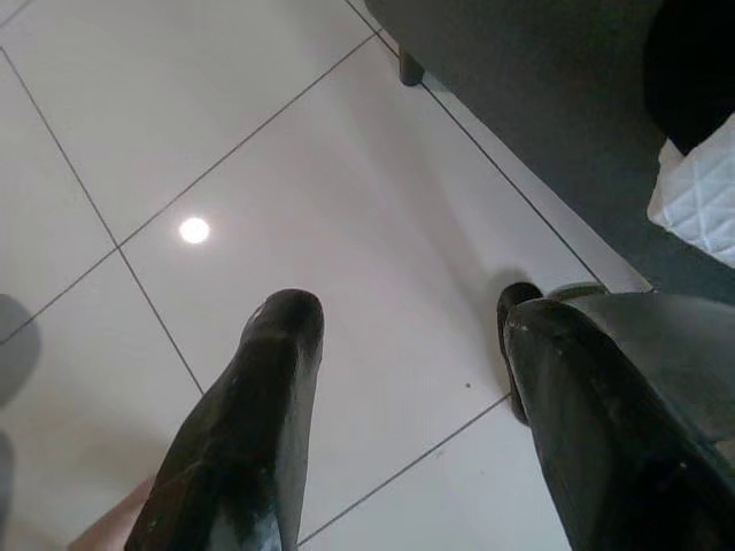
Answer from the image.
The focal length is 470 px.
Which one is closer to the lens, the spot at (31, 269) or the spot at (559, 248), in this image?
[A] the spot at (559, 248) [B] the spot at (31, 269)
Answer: A
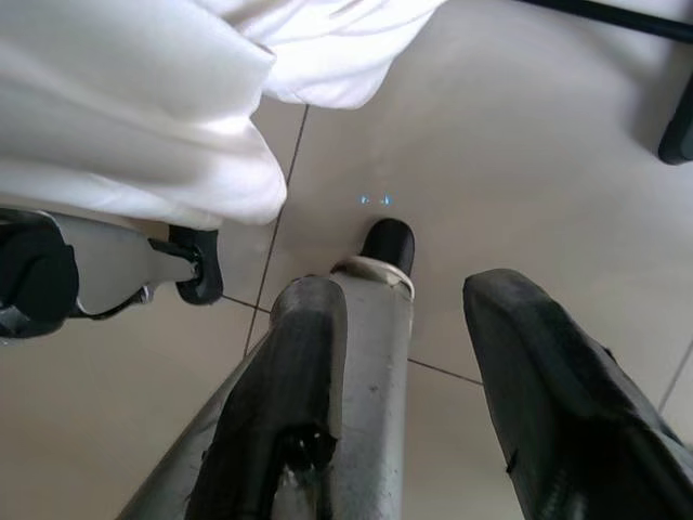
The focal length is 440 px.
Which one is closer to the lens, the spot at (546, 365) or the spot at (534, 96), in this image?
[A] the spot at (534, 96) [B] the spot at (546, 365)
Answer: B
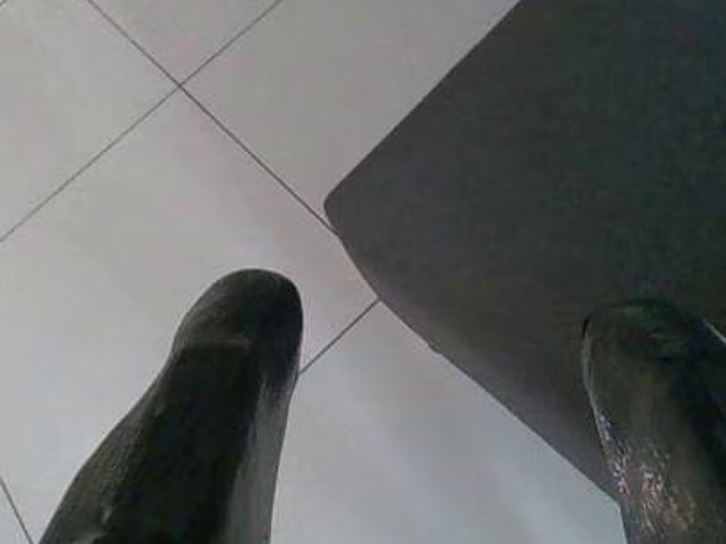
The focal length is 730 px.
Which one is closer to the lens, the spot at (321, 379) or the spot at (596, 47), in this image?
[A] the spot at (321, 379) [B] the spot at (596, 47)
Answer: B
